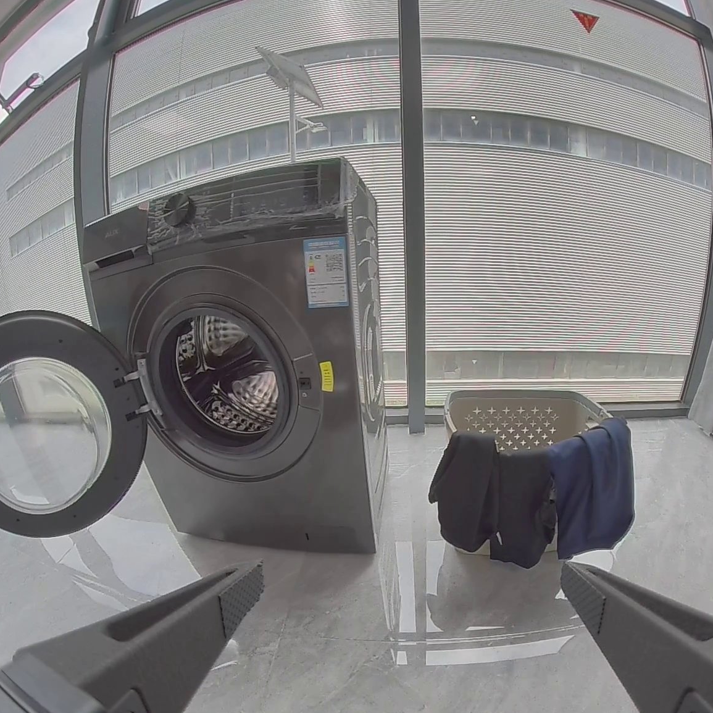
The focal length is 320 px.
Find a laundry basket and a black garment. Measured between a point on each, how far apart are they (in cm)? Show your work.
Laundry basket: at (520, 419), depth ≈ 84.5 cm
Black garment: at (462, 491), depth ≈ 59.6 cm
Gap across the image ≈ 24.0 cm
Depth gap = 84.5 − 59.6 = 24.9 cm
Distance = √(gap across the image² + depth gap²) = √(24.0² + 24.9²) = 34.6 cm
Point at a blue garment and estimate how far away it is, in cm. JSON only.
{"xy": [594, 462], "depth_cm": 56.2}
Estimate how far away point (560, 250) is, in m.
1.173
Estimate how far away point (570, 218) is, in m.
1.115
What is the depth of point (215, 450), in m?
0.642
